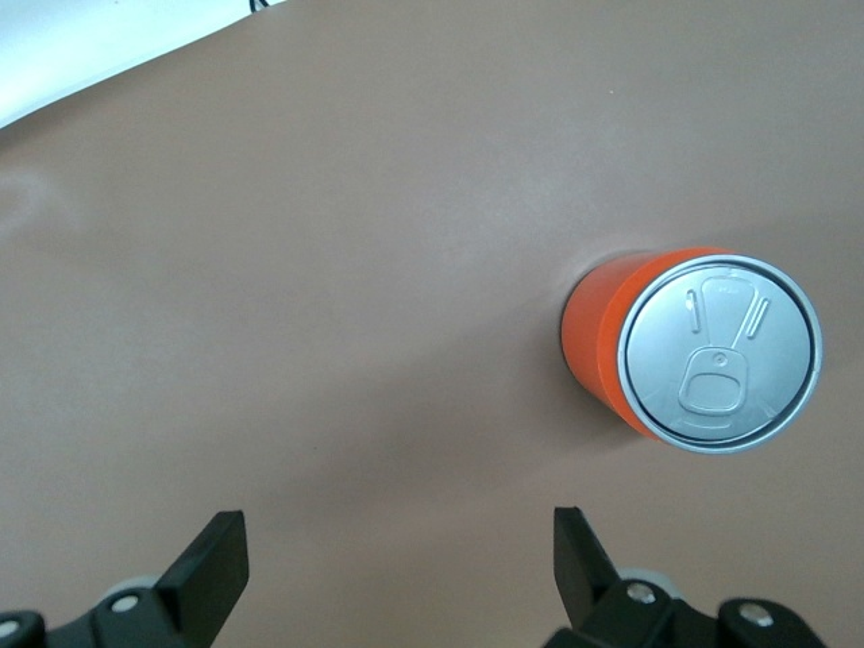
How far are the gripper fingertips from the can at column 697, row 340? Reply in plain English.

The gap from the gripper tips to the can at column 697, row 340 is around 36.3 centimetres.

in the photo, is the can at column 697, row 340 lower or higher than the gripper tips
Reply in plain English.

In the photo, the can at column 697, row 340 appears higher than the gripper tips.

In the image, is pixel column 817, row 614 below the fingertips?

Yes.

